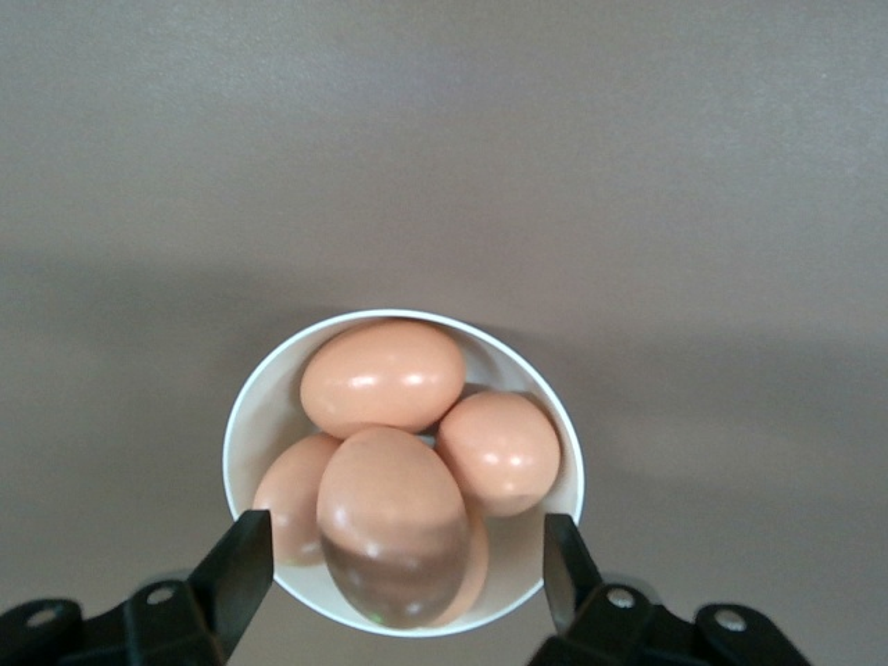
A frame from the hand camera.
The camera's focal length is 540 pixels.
When adding a border on one side to centre the bowl at (267, 422), which side gets the border, right or left? -> Left
Which side of the frame should the arm head for if it wants to avoid the bowl at (267, 422): right or left? -> Right
